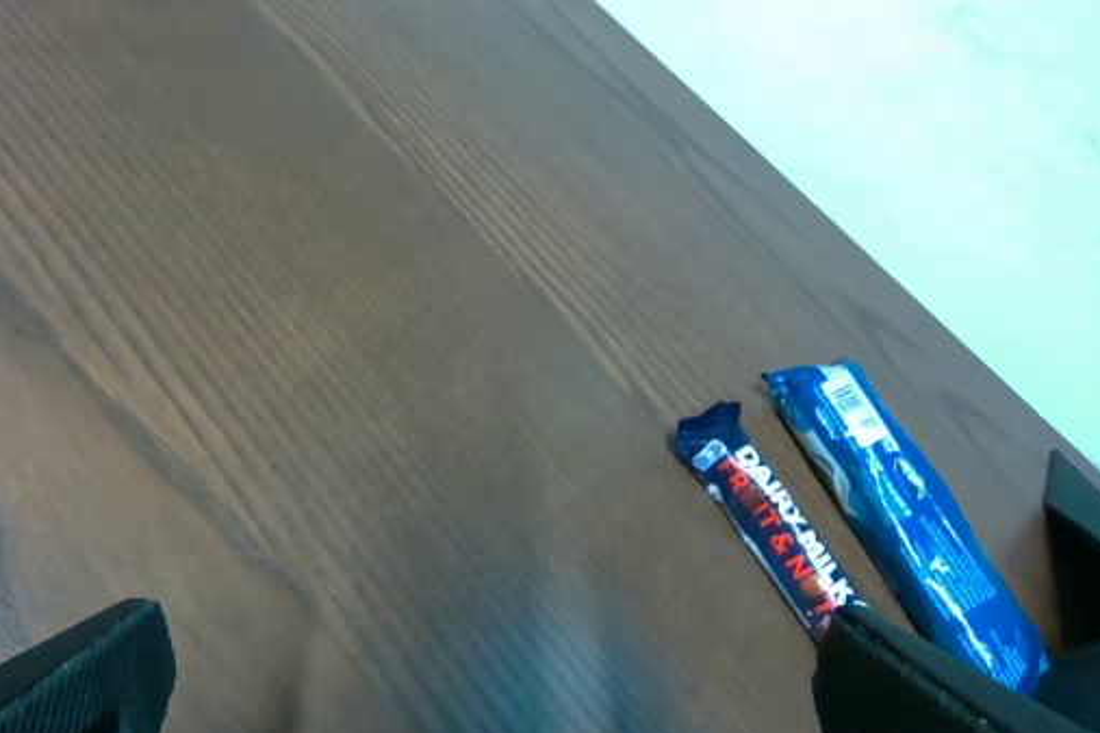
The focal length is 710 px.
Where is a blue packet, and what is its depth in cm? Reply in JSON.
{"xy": [881, 480], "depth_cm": 33.1}
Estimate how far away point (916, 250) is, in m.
0.555
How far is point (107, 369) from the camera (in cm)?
22.7
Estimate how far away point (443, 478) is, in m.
0.261
